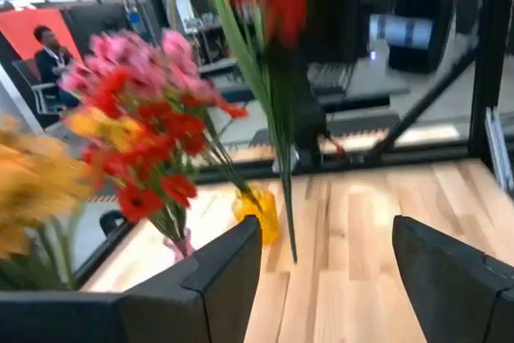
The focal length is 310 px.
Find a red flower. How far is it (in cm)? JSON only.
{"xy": [180, 189], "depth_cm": 28.3}
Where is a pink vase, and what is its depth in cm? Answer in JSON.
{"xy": [182, 249], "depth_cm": 40.8}
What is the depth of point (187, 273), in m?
0.065
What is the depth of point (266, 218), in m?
0.510
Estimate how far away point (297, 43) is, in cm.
20.5
